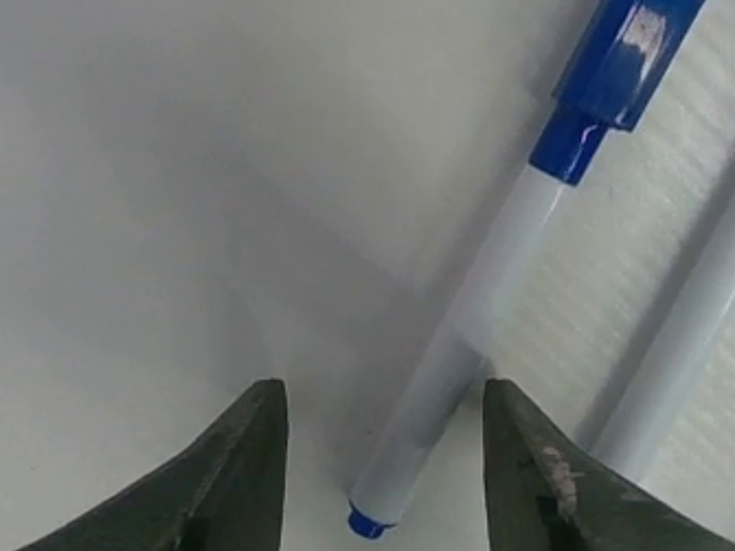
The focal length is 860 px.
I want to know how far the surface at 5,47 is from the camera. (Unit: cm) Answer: Approximately 13.9cm.
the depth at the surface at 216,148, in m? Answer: Roughly 0.141m from the viewpoint.
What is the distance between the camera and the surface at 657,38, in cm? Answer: The depth is 12.1cm.
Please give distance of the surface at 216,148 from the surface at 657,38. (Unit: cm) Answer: Roughly 7.0cm.
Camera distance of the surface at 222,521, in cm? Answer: Around 8.8cm.
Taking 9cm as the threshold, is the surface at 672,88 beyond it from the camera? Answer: Yes
